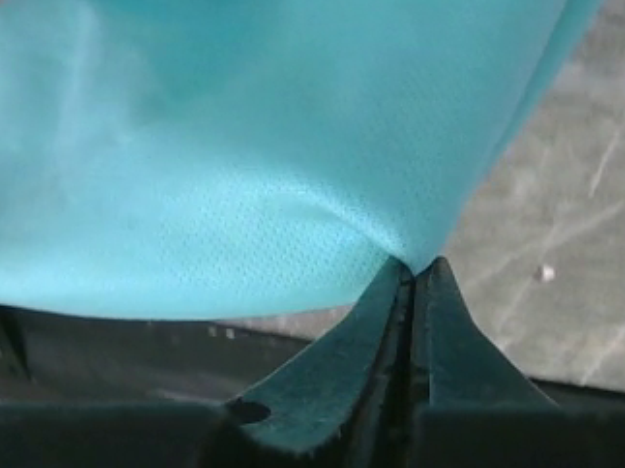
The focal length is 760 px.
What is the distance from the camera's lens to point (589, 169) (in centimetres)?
29.4

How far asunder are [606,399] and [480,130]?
266mm

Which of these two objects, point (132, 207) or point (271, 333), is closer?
point (132, 207)

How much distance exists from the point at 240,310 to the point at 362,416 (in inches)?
3.92

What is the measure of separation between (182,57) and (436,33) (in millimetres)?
71

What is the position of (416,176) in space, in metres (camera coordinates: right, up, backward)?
(0.020, 0.011, -0.145)

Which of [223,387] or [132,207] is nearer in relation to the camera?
[132,207]

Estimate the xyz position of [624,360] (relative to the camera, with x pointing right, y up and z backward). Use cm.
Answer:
(14.9, -6.2, -35.2)

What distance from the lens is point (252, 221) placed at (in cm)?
16.2

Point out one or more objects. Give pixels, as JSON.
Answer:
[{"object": "cloth", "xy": [256, 86]}]

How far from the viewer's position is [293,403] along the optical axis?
81 millimetres

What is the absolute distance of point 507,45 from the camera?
0.167 meters

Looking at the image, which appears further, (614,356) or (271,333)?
(271,333)

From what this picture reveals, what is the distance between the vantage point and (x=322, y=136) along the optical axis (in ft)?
0.512

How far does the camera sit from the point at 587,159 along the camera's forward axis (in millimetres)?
291

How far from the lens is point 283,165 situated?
155mm

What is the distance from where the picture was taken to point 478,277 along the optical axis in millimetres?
354

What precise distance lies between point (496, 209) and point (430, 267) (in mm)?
200
